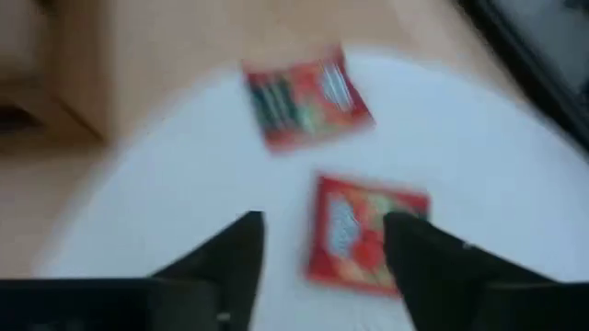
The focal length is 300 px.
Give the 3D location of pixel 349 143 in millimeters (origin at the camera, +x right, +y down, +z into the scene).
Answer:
(36, -16, 201)

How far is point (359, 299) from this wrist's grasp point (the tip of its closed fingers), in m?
0.084

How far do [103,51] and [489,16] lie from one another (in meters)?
0.313

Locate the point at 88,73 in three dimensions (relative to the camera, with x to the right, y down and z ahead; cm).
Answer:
(-13.7, -6.3, 19.5)

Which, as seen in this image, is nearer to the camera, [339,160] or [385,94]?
[339,160]

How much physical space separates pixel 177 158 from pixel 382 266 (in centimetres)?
13.8

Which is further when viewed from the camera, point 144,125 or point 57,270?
point 144,125

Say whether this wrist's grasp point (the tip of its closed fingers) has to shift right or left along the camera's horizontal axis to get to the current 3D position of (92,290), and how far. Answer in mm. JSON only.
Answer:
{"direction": "left", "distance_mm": 34}

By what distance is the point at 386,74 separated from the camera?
226 mm

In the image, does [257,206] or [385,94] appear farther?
[385,94]

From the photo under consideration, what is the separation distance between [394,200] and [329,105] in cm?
7.9

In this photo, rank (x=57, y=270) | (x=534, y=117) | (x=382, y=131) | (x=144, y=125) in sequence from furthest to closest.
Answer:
(x=534, y=117), (x=382, y=131), (x=144, y=125), (x=57, y=270)

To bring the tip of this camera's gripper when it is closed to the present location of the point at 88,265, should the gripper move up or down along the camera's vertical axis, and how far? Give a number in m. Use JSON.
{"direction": "down", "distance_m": 0.033}

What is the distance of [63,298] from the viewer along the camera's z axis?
3.4cm

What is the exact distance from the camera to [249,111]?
7.82 inches

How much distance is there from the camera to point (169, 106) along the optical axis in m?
0.195

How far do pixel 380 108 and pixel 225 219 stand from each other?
0.133 m

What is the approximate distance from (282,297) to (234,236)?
0.099 metres

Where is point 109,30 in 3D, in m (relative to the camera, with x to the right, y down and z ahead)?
(-0.133, -0.098, 0.210)

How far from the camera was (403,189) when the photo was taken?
19.4 cm

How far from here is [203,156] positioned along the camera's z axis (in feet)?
0.601

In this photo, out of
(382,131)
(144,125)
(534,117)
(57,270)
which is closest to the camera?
(57,270)

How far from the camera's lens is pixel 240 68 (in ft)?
0.702

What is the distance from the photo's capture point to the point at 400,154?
0.668ft

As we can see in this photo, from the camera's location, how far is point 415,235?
0.267ft

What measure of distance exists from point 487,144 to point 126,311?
24.5 centimetres

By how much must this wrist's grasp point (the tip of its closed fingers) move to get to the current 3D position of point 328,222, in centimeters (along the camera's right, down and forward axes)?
(0.9, 1.4, 6.9)
